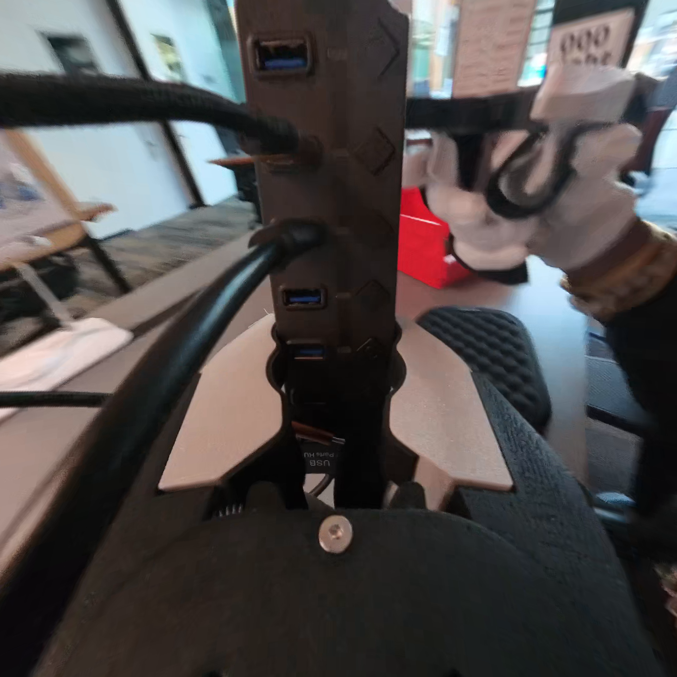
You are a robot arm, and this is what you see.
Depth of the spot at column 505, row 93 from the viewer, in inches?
7 in.

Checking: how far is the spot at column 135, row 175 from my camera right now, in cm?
391 cm.

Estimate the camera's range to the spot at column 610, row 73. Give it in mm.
102 mm.

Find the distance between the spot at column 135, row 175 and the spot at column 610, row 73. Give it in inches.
206 in.

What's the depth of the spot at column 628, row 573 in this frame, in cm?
18 cm.

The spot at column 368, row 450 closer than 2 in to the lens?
Nope.

